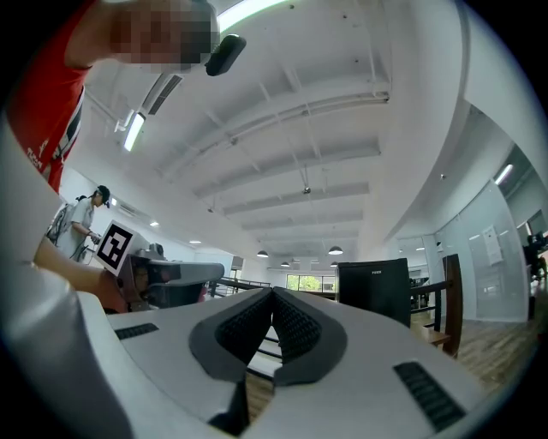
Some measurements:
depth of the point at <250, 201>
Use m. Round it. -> 5.0 m
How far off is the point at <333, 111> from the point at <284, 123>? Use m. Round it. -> 0.9 m
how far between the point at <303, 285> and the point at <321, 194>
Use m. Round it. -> 4.5 m
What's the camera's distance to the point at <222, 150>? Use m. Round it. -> 2.7 m
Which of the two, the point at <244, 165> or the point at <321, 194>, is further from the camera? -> the point at <321, 194>
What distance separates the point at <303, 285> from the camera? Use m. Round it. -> 6.0 m
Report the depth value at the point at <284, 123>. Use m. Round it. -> 2.1 m
